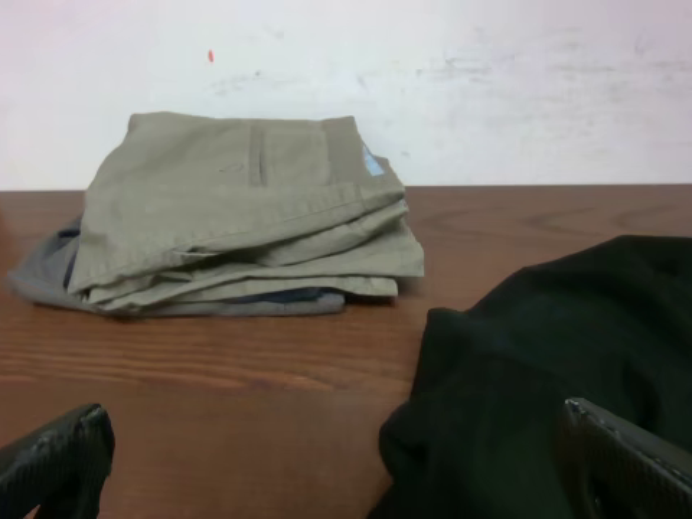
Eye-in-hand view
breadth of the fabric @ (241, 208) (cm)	26
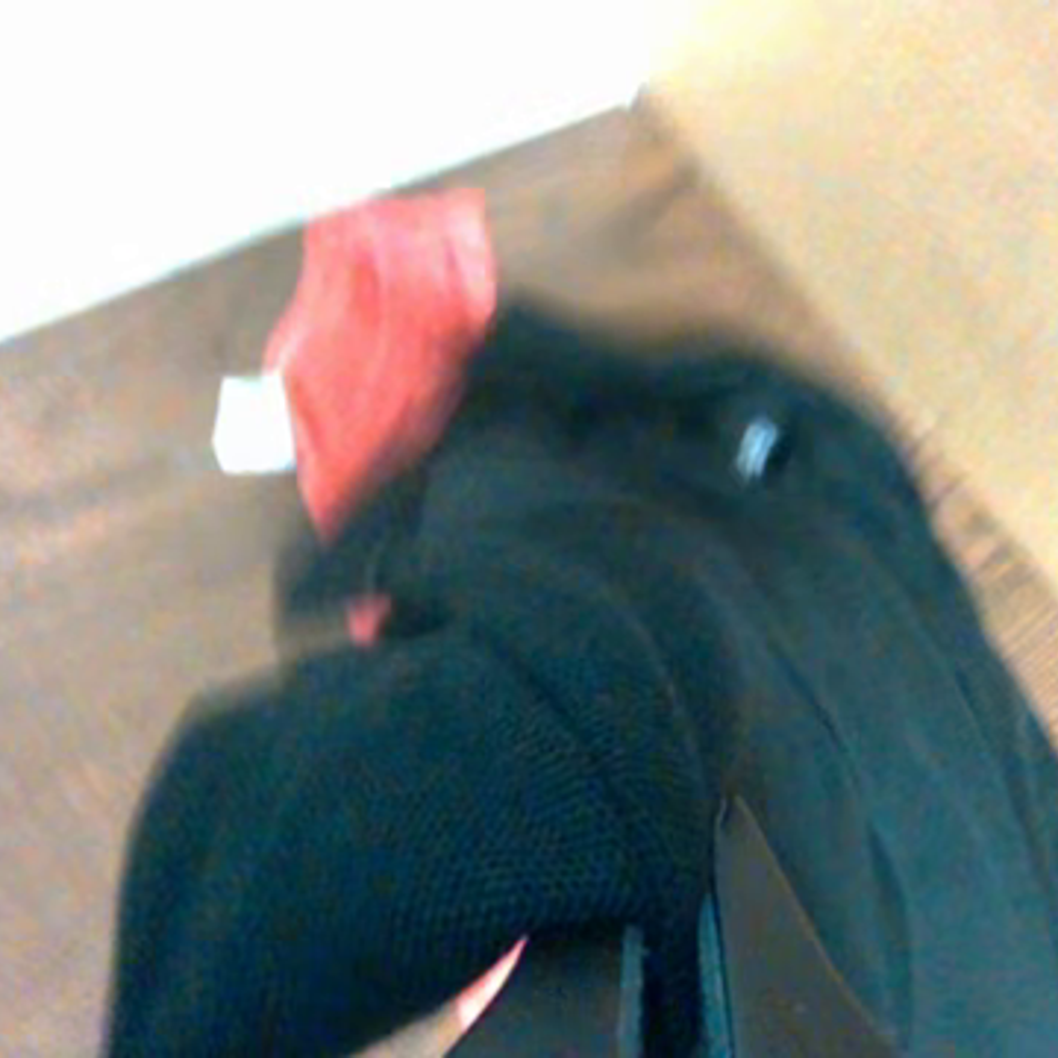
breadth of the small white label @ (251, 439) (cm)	3
